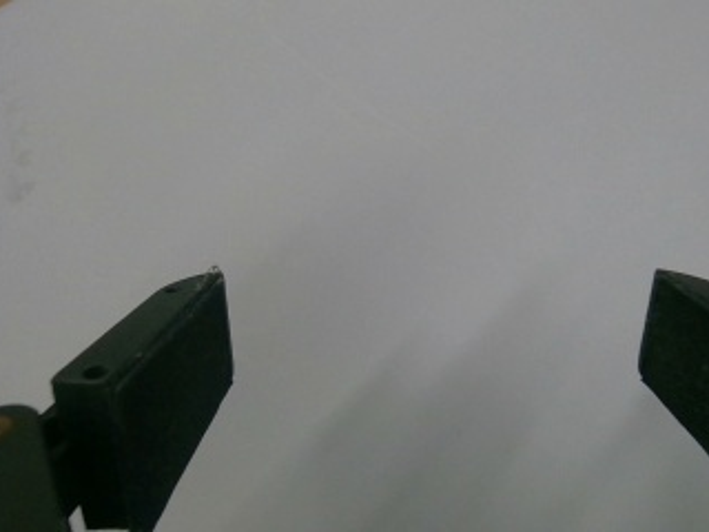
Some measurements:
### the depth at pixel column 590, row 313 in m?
0.137 metres

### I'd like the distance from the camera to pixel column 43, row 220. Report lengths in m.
0.212 metres

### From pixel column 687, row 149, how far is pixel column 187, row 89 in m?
0.216 metres

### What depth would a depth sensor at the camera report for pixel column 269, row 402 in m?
0.147 metres

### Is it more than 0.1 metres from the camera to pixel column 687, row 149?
yes

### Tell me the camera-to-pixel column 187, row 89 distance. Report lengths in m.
0.238 metres

